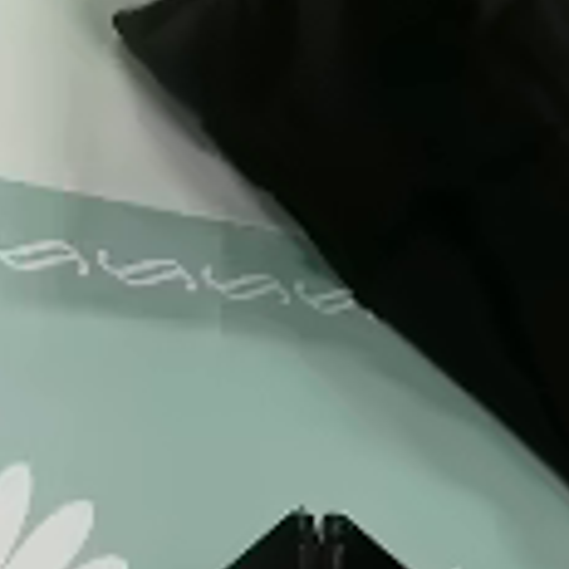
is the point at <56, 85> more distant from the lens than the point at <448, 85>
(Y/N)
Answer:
N
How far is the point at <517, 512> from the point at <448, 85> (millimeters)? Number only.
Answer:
158
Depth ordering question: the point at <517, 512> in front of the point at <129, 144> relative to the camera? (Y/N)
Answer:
N
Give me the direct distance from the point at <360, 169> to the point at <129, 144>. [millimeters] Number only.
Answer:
83
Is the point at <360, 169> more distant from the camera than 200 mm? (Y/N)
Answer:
Y
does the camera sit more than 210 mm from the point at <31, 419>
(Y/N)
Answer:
Y
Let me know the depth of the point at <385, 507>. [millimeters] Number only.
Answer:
394
